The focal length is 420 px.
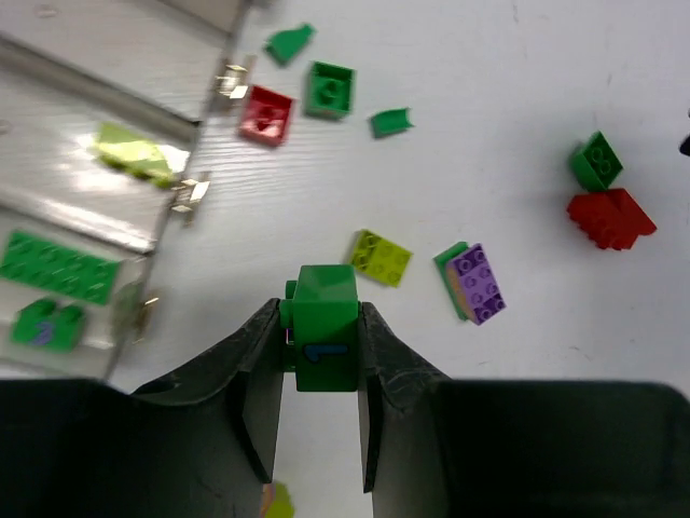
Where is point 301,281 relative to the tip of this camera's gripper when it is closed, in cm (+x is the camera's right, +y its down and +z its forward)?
(-0.7, -1.0, 0.0)

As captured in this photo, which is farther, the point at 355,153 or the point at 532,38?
the point at 532,38

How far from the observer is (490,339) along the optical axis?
0.398 meters

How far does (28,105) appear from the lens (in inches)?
10.33

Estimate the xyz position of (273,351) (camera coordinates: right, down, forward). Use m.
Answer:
(-0.017, 0.024, 0.113)

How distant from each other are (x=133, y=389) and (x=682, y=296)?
0.577 meters

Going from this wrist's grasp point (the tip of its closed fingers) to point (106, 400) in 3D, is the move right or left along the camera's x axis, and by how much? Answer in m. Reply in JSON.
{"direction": "left", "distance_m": 0.016}

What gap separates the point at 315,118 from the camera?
0.323m

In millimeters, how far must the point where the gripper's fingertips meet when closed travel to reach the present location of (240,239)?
181

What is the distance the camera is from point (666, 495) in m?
0.029

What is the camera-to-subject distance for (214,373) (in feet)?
0.270

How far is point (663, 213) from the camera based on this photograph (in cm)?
45.8

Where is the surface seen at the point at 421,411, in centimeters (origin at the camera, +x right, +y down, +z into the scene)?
(0.9, 1.5, 4.3)

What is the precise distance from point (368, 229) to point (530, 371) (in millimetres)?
228

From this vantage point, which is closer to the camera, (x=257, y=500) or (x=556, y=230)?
(x=257, y=500)

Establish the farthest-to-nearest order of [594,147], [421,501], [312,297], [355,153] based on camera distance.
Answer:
[594,147] > [355,153] > [312,297] > [421,501]

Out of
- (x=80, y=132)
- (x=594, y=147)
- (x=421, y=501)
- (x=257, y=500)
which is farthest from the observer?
(x=594, y=147)

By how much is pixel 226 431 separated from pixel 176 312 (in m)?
0.255

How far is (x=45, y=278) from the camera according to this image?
26.3 centimetres

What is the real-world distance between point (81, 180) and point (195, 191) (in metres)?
0.082

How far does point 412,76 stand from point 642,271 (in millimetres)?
335

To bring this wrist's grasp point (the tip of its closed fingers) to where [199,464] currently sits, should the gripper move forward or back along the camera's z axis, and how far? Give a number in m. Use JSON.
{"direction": "back", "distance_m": 0.090}

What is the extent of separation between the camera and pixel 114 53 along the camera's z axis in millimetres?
274

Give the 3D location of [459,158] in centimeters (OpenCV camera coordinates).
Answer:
(10.7, -9.1, 36.8)

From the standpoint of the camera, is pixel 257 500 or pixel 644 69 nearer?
pixel 257 500

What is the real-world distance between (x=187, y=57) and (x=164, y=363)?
215mm

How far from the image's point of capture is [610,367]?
0.456 metres
